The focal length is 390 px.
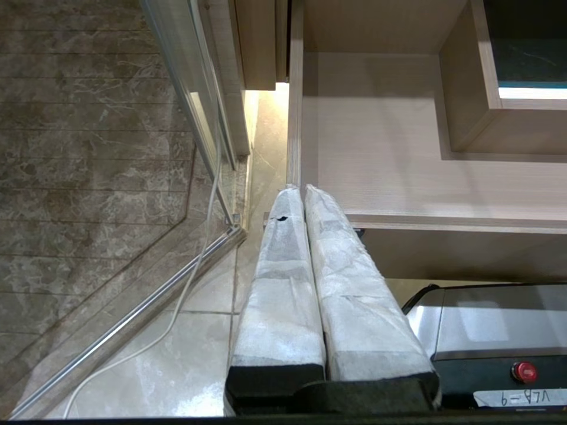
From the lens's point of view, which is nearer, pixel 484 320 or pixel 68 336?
pixel 484 320

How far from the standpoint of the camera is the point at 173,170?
2.848ft

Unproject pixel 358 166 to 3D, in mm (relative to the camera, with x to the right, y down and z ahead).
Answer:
(113, -71, 602)

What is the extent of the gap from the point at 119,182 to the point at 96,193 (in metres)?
0.053

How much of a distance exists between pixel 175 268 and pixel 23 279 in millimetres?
306

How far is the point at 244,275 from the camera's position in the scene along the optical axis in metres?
0.797

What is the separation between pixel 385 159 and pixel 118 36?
31.95 inches

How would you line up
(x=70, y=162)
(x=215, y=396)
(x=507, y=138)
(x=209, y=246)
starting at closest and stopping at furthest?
(x=507, y=138) < (x=215, y=396) < (x=209, y=246) < (x=70, y=162)

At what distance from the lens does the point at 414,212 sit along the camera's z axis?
22.66 inches

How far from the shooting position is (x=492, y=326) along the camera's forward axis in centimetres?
53.2

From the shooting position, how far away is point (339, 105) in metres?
0.642

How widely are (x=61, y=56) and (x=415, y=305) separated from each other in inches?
40.40

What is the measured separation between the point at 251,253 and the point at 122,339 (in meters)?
0.304

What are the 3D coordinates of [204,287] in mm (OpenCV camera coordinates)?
(-166, 154, 780)

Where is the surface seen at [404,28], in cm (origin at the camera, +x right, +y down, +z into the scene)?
(19.2, -29.7, 62.8)

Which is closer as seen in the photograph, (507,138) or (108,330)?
(507,138)

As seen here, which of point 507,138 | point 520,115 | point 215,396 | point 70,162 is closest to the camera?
point 520,115

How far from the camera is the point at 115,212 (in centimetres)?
81.4

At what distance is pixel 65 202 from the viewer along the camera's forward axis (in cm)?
81.5

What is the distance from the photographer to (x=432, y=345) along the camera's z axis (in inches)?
20.45

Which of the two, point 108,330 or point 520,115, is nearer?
point 520,115

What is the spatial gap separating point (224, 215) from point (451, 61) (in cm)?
46.5

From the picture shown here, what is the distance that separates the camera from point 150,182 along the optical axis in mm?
850
